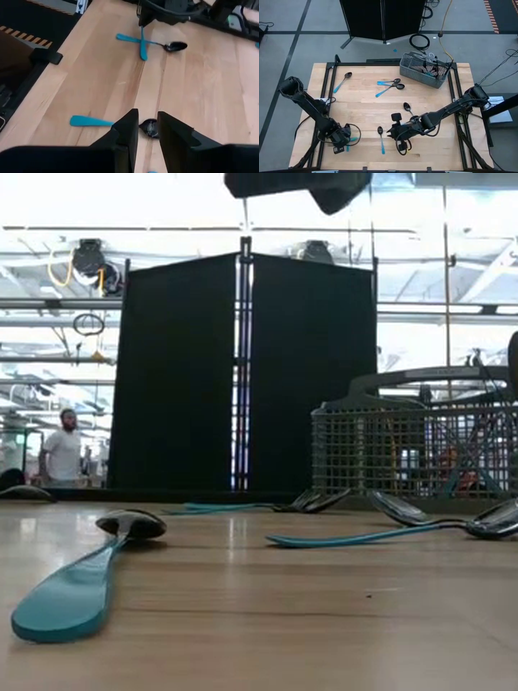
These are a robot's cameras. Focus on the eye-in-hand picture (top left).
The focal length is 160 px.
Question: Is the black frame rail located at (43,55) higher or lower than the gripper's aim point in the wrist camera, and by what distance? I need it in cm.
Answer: 0.8 up

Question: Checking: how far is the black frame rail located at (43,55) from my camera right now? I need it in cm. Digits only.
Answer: 30.6

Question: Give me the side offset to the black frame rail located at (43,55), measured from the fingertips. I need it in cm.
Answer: 19.4 left

